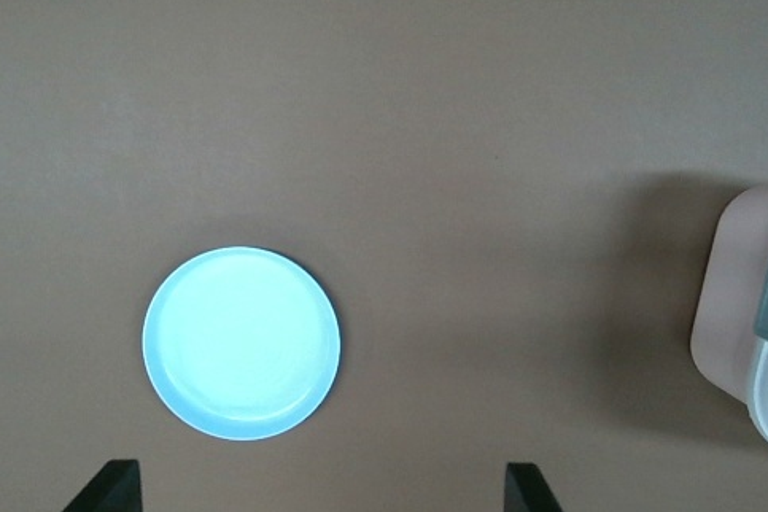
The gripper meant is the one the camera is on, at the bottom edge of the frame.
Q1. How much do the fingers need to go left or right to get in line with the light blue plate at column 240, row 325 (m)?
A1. Left 0.106 meters

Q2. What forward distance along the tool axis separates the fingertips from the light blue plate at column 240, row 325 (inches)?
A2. 16.9 inches

